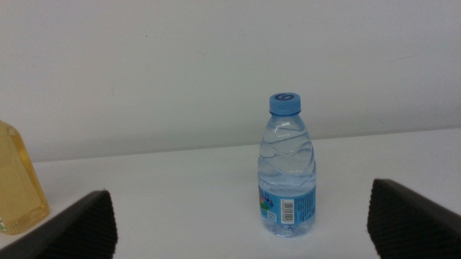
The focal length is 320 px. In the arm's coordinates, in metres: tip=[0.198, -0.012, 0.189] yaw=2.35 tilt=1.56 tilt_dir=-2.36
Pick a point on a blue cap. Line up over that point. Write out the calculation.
Blue cap: at (284, 101)
Spot straight below the gripper: below the picture
Offset right in the picture ≈ 0.046 m
Offset up in the picture ≈ 0.203 m
Picture right, in the arm's axes = (cos(yaw), sin(yaw)) = (cos(2.35), sin(2.35)) = (-0.703, 0.711)
Picture up, in the arm's axes = (-sin(yaw), cos(yaw)) = (-0.711, -0.703)
Move = offset right * picture right + offset up * picture up = 0.046 * (-0.703, 0.711) + 0.203 * (-0.711, -0.703) = (-0.177, -0.110) m
Target = tip + move = (0.198, -0.012) + (-0.177, -0.110) = (0.021, -0.122) m
Length of the move = sqrt((-0.177)^2 + (-0.110)^2) = 0.208 m
Already lined up (within 0.02 m)? 0.208 >= 0.02, so no
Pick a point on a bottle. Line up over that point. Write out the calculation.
Bottle: at (287, 173)
Spot straight below the gripper: below the picture
Offset right in the picture ≈ 0.047 m
Offset up in the picture ≈ 0.195 m
Picture right, in the arm's axes = (cos(yaw), sin(yaw)) = (cos(2.35), sin(2.35)) = (-0.703, 0.711)
Picture up, in the arm's axes = (-sin(yaw), cos(yaw)) = (-0.711, -0.703)
Move = offset right * picture right + offset up * picture up = 0.047 * (-0.703, 0.711) + 0.195 * (-0.711, -0.703) = (-0.172, -0.104) m
Target = tip + move = (0.198, -0.012) + (-0.172, -0.104) = (0.026, -0.116) m
Length of the move = sqrt((-0.172)^2 + (-0.104)^2) = 0.201 m
Already lined up (within 0.02 m)? 0.201 >= 0.02, so no
